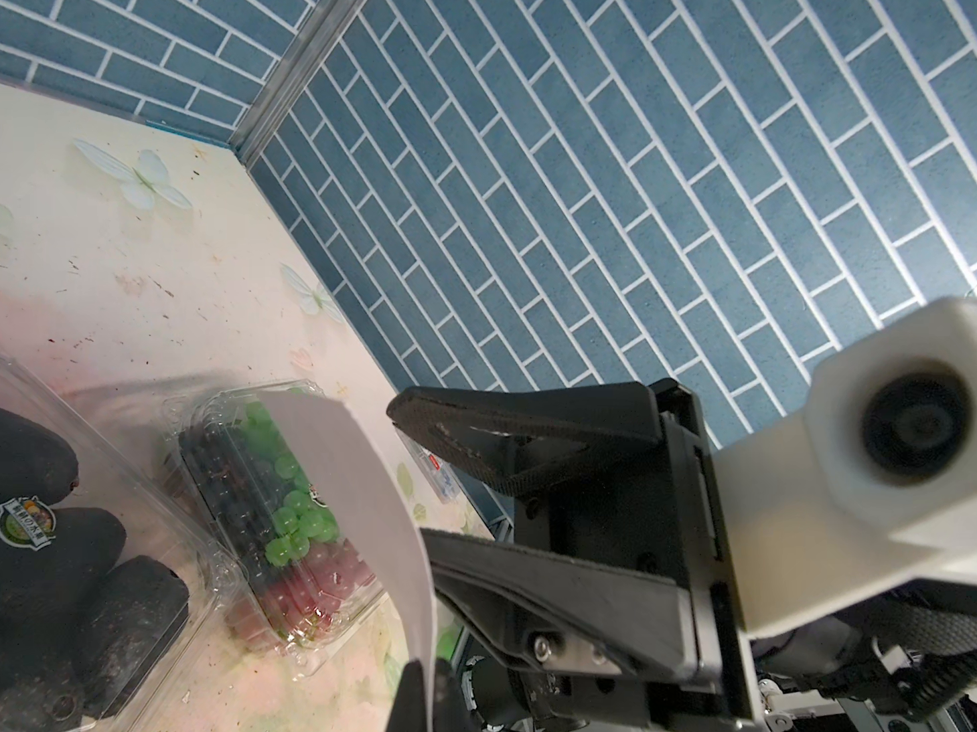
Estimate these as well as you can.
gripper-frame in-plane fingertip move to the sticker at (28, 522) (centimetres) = 18 to the left, 5 down
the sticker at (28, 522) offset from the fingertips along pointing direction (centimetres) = 10
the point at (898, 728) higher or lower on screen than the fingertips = lower
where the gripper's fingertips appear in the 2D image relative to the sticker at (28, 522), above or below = below
